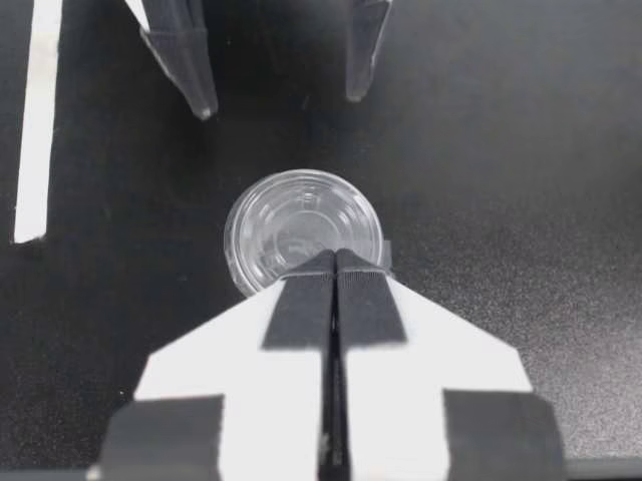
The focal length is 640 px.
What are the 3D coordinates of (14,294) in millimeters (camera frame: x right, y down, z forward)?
(-96, 17, 188)

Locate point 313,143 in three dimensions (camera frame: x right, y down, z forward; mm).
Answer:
(-9, -31, 215)

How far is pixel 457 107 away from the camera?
9.00 inches

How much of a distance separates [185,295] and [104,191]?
0.136 feet

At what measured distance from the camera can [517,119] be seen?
231 millimetres

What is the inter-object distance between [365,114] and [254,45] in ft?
0.148

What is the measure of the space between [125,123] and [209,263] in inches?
2.09

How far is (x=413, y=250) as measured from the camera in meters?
0.212

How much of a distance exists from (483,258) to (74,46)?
15.2cm

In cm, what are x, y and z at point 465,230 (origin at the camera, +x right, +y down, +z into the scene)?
(4.2, -0.2, 21.7)

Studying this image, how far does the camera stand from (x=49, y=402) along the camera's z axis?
0.182m

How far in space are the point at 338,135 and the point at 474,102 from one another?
53 millimetres

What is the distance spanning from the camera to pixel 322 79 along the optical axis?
8.68 inches

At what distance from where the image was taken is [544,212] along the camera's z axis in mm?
223

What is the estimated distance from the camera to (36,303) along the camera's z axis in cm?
18.8

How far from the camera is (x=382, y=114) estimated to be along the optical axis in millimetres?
222

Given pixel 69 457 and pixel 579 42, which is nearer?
pixel 69 457

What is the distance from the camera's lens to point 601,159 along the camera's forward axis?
9.13 inches

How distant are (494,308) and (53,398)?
0.137 m
